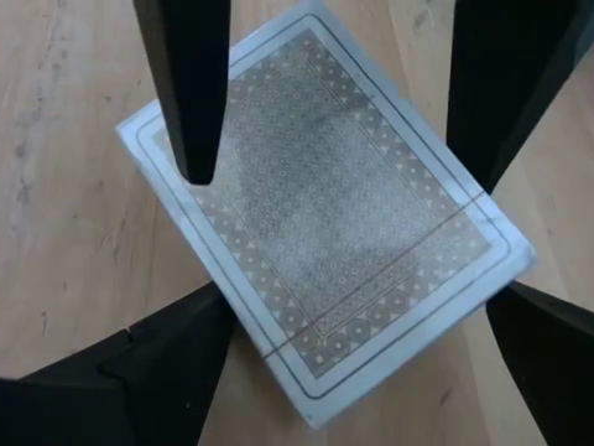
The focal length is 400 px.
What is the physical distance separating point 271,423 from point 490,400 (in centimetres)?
6.7

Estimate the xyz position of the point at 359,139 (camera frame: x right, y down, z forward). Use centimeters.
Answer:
(1.4, -1.9, 9.1)

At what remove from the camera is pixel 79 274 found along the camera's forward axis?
0.10m

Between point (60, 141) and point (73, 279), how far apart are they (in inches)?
1.66

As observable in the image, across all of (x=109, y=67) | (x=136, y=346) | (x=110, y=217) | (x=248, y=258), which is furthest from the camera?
(x=109, y=67)

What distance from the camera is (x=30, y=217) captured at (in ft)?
0.35

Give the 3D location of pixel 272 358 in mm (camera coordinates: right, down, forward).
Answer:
(-5, 28, 83)

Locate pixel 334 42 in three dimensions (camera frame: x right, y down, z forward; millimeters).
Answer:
(9, -44, 97)

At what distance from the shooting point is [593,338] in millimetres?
66

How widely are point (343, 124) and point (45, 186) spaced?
0.08m

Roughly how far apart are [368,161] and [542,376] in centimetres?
5.8

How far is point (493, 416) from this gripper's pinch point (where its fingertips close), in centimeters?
5.7

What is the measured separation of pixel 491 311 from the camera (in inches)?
3.96

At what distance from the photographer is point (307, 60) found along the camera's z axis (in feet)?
0.32

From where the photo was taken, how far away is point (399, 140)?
9.0 cm

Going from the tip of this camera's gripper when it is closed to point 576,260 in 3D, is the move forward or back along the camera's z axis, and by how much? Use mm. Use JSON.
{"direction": "forward", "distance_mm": 29}

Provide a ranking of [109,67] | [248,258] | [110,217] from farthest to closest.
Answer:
[109,67], [110,217], [248,258]

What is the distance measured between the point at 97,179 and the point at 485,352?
0.13m

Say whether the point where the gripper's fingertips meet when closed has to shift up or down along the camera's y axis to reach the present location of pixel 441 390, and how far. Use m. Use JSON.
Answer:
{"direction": "down", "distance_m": 0.030}

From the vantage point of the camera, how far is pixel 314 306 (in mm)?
85

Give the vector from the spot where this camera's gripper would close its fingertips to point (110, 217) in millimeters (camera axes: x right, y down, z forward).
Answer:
(-68, -21, 5)

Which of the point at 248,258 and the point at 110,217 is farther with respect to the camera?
the point at 110,217

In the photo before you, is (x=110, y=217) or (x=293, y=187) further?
(x=110, y=217)

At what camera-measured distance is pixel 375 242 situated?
0.09m

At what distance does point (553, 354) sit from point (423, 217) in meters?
0.04

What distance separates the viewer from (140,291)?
0.11 meters
